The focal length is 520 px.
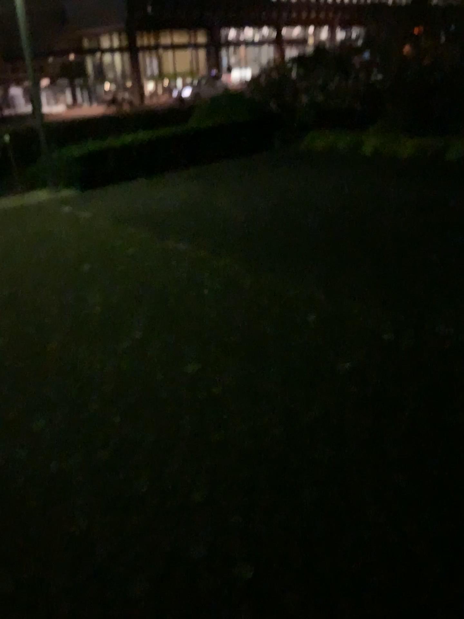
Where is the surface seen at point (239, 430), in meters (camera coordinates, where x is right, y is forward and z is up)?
(0.04, 2.61, -0.64)

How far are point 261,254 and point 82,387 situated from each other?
93.3 inches

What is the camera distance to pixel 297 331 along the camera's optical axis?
3.48 metres

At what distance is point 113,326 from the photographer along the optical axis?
3.72m

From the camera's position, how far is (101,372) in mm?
3180

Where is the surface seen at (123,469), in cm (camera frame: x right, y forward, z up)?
(-50, 242, -77)

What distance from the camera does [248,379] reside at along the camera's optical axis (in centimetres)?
301

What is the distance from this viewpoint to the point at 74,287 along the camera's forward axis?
445 cm

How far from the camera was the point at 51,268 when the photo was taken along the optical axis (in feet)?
16.3

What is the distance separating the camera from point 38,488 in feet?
7.68

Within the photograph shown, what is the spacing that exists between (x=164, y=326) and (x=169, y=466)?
141cm

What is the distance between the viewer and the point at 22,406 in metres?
2.92

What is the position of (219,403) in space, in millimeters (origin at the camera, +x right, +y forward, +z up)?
(-59, 2816, -543)

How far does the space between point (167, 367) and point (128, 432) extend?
2.00 ft

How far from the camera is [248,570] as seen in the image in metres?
1.90
